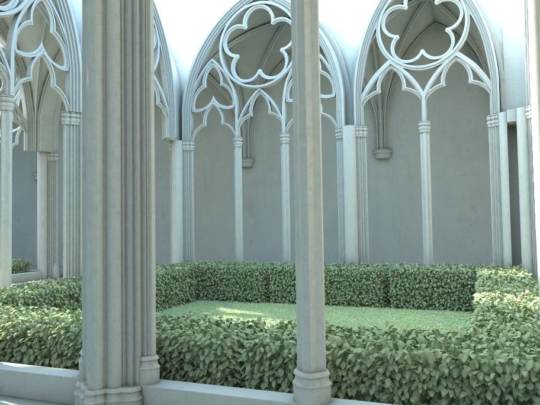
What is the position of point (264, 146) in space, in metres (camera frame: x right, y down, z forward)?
(-0.19, -1.88, 17.63)

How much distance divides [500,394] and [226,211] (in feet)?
49.0

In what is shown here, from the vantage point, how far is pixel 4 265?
28.7 ft

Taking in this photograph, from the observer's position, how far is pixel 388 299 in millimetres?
11177

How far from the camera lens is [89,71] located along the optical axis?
13.6 ft

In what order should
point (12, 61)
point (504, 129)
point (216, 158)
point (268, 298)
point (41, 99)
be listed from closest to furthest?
point (12, 61), point (504, 129), point (268, 298), point (41, 99), point (216, 158)

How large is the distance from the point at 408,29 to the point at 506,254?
7.21 meters

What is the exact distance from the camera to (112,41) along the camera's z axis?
4189 mm

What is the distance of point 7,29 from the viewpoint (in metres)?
14.4

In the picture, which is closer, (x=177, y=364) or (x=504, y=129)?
(x=177, y=364)

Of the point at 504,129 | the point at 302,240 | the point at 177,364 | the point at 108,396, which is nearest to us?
the point at 302,240

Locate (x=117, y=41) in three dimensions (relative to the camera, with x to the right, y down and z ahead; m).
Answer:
(-1.22, -1.29, 4.20)

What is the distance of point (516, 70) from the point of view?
11083mm

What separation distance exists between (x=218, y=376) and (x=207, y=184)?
1440cm

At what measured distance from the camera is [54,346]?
5.03 m

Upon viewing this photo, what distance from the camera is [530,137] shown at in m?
10.2

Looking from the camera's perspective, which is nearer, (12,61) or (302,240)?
(302,240)

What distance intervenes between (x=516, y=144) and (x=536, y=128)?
8.67m

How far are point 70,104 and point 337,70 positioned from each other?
5958mm

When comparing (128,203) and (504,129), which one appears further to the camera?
(504,129)

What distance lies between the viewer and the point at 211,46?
45.2ft

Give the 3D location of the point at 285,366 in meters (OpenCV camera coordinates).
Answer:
(0.12, 1.34, 4.28)

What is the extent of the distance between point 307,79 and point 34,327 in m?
3.68
